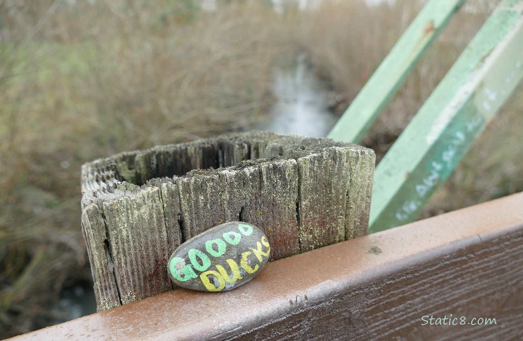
Depth of point [173, 183] from the viewer (millimetres)? Format: JSON
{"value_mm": 326}
Depth of the painted rock at [219, 258] from the viewer (millimetres)? Format: JSON
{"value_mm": 331}
Depth of point [358, 182] from the viewer (millimetres)? Format: JSON
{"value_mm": 383}
Depth of point [89, 213] from the viewer (millimetres)? Format: JSON
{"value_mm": 304}
